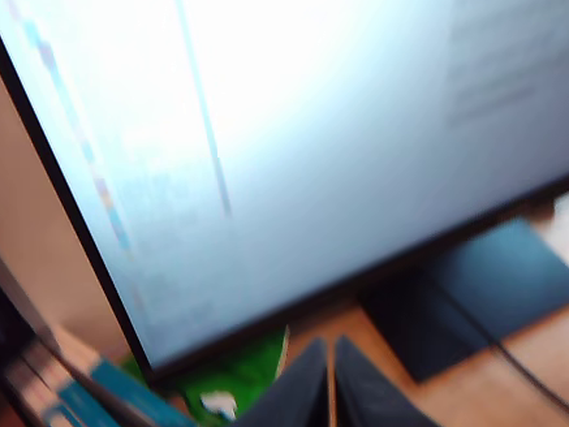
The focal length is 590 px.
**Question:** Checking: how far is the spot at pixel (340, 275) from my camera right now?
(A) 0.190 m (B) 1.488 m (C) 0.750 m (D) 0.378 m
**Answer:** D

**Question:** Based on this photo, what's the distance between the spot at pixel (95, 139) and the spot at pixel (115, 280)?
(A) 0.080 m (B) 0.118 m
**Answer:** A

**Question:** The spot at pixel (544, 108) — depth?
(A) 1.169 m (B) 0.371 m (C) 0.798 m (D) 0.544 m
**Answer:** B

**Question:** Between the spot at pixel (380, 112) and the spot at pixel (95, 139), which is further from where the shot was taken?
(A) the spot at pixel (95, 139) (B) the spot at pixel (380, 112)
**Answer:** B

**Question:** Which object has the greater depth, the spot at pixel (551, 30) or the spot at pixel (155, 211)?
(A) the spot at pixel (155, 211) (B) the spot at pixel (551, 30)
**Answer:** B

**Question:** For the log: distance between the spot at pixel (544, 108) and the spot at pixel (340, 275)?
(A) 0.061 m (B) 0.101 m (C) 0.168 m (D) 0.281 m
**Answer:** C

